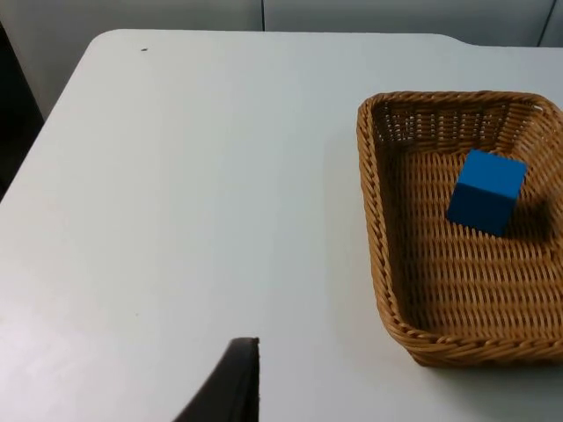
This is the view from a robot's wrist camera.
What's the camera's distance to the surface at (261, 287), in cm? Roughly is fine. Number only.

48

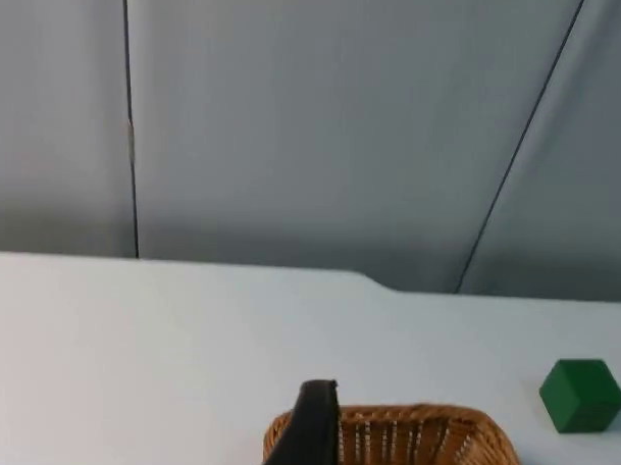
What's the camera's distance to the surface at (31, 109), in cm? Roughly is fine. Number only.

62

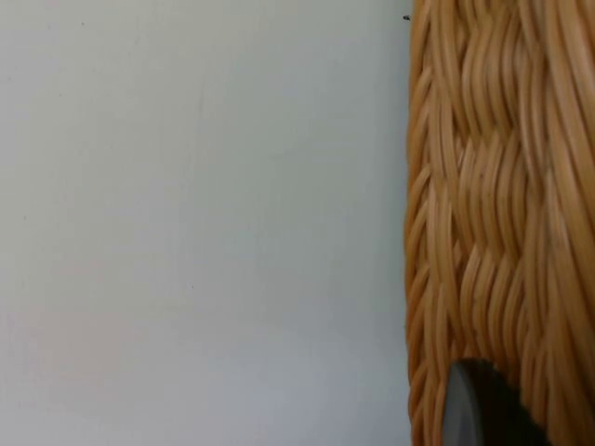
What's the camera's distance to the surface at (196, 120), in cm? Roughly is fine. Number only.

24

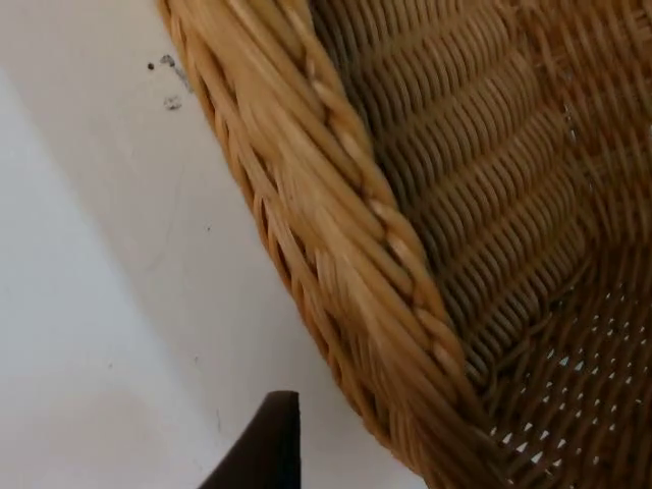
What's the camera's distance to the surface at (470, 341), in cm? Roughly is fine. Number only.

22

